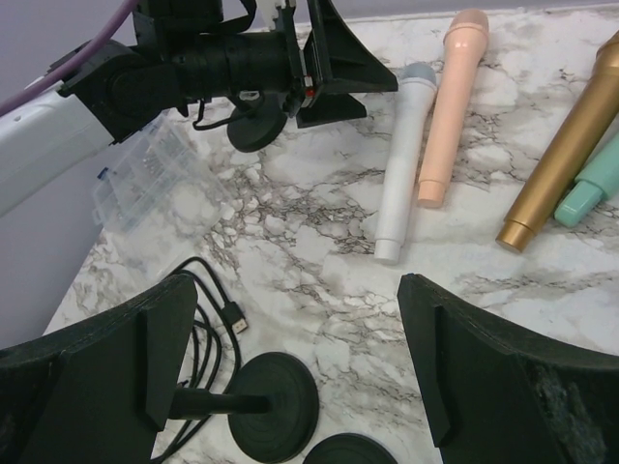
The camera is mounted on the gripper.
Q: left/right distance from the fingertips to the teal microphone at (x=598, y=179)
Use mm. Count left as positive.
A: -245
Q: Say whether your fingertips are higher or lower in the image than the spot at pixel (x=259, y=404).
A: Higher
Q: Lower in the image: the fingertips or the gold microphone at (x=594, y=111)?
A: The fingertips
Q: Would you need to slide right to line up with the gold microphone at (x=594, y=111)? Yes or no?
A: Yes
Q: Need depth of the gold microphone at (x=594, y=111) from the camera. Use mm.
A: 329
